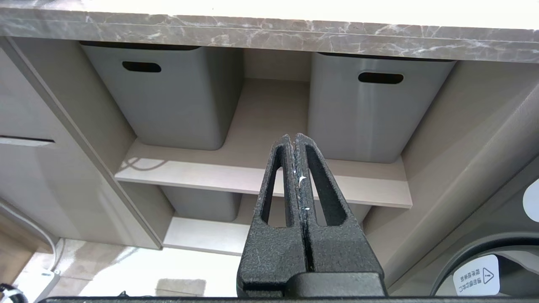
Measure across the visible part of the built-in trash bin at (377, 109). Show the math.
True size ≈ 22.9 cm
Edge pixels: (309, 105), (425, 112)
Size in the image = √((425 - 309)² + (112 - 105)²) = 116 px
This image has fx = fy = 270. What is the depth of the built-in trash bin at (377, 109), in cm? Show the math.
Depth = focal length · true size / size in the image = 270 · 22.9 / 116 = 53.3 cm
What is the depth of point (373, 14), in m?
0.283
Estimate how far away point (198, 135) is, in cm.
67.4
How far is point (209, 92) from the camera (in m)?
0.575
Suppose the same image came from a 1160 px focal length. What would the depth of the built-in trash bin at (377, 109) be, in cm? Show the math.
Depth = focal length · true size / size in the image = 1160 · 22.9 / 116 = 229.0 cm
